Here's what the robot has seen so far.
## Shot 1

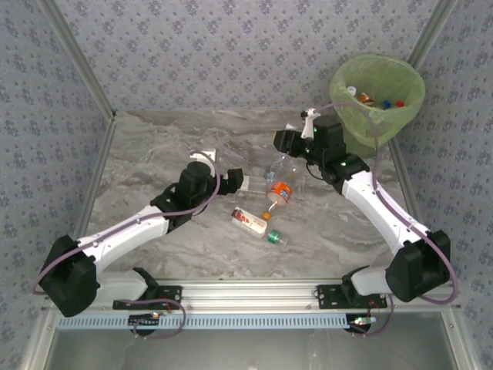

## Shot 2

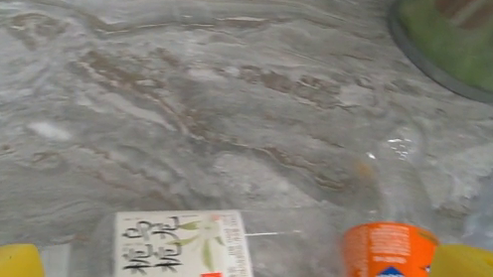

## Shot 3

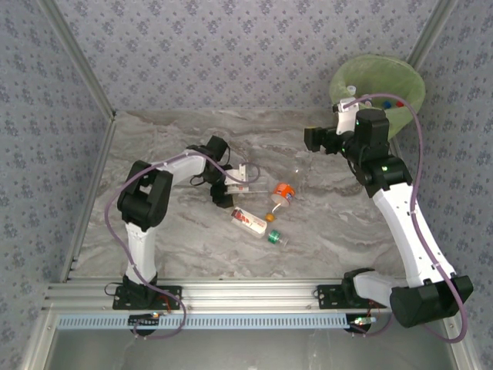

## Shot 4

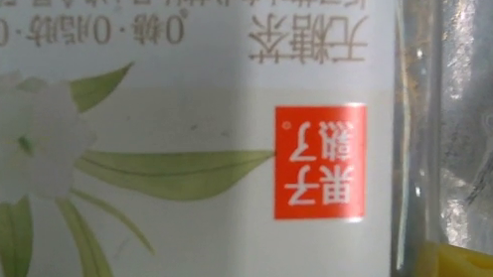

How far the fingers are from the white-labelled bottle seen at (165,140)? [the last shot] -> about 0.055 meters
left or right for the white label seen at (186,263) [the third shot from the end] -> left
